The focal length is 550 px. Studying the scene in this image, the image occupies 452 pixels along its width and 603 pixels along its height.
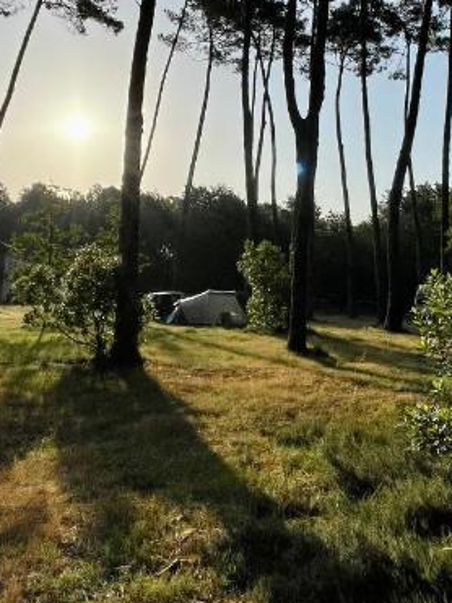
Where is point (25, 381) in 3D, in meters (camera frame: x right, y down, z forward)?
(-3.04, 1.04, 8.64)

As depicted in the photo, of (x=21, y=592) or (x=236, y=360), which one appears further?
(x=236, y=360)

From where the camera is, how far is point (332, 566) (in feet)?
11.5

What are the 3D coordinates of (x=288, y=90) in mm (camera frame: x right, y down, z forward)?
(1498, -5109, 12380)

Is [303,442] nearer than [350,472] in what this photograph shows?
No

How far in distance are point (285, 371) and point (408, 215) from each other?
110 ft

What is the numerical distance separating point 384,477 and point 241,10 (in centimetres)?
1829

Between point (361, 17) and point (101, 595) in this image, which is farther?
point (361, 17)

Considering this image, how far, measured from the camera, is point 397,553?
138 inches

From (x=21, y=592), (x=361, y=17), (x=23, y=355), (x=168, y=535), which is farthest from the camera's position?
(x=361, y=17)

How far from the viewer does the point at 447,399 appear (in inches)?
140

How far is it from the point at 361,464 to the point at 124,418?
9.48 ft

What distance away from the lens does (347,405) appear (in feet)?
23.9

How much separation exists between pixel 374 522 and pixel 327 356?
814 cm

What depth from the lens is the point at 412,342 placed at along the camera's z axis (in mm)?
15852

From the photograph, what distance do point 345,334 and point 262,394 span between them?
9.85 meters

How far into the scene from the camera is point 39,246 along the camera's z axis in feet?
36.9

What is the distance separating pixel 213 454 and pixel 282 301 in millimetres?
12424

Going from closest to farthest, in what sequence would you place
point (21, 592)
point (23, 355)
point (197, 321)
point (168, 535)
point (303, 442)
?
point (21, 592)
point (168, 535)
point (303, 442)
point (23, 355)
point (197, 321)

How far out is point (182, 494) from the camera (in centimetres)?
462

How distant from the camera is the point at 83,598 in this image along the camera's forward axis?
3.33 meters

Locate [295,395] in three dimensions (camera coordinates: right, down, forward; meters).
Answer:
(0.86, 1.06, 7.90)

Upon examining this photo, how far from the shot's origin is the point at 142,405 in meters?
7.45
